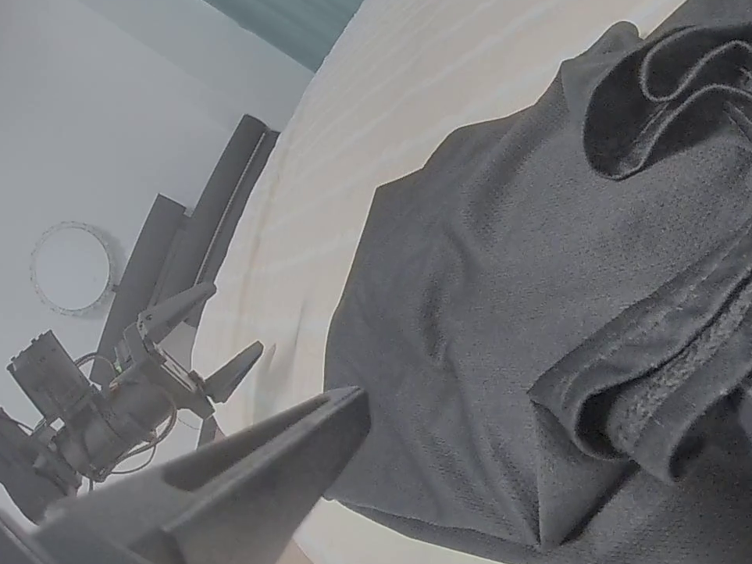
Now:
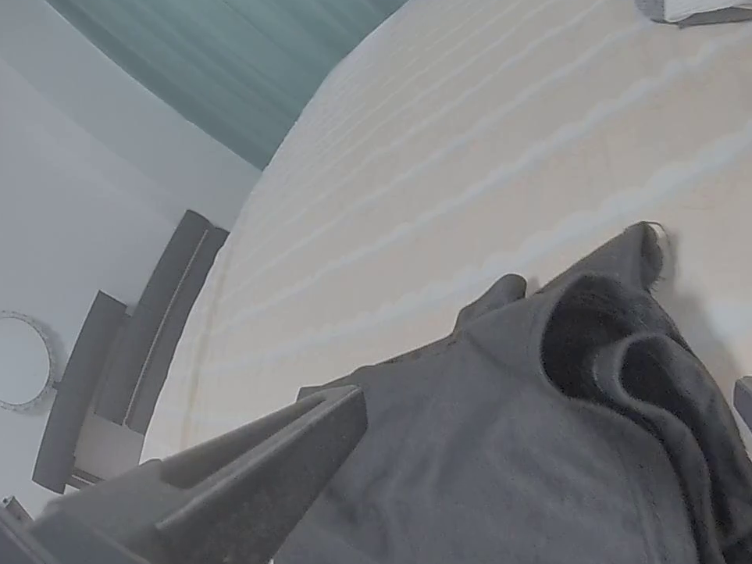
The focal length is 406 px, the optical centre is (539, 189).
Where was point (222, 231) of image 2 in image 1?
[278, 131]
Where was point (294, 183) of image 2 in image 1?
[360, 55]
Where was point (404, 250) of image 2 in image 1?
[491, 54]
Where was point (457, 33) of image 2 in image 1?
out of view
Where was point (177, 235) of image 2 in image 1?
[235, 139]
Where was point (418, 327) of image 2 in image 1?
[509, 105]
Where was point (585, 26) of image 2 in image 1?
out of view
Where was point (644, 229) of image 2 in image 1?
out of view
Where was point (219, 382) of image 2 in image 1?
[282, 234]
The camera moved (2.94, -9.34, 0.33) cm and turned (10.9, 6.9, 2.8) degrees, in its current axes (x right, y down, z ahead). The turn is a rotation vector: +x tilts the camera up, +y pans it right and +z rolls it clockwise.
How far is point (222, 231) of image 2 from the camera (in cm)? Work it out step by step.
Match in image 1: (278, 131)
Lens distortion: too large to triangulate
Estimated depth ~ 197.2 cm
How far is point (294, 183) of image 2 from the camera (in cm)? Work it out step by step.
Match in image 1: (360, 55)
Lens distortion: too large to triangulate
Estimated depth ~ 72.2 cm
